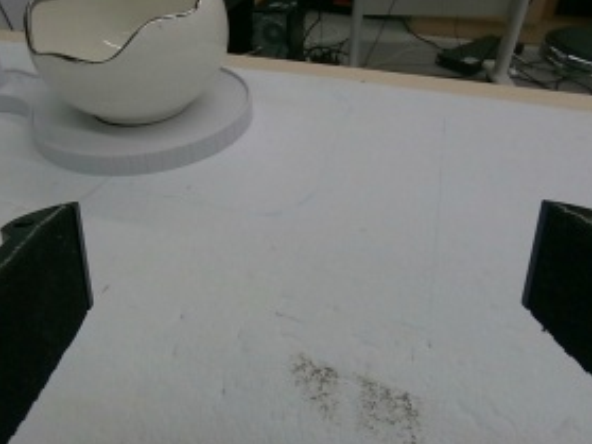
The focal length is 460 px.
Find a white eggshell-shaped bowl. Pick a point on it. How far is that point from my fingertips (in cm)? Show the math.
Where the fingertips would meet: pixel (293, 228), depth ≈ 11.2 cm
White eggshell-shaped bowl: pixel (119, 11), depth ≈ 35.5 cm
Ahead = object depth - fingertip depth = 35.5 - 11.2 = 24.3 cm
Right of the fingertips ≈ -11.4 cm
Down from the fingertips ≈ -15.3 cm
Straight-line distance = sqrt(ahead^2 + right^2 + down^2) = sqrt(24.3^2 + (-11.4)^2 + (-15.3)^2) = 30.9 cm
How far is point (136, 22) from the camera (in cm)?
36.1
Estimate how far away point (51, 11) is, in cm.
32.8
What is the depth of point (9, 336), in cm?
6.6
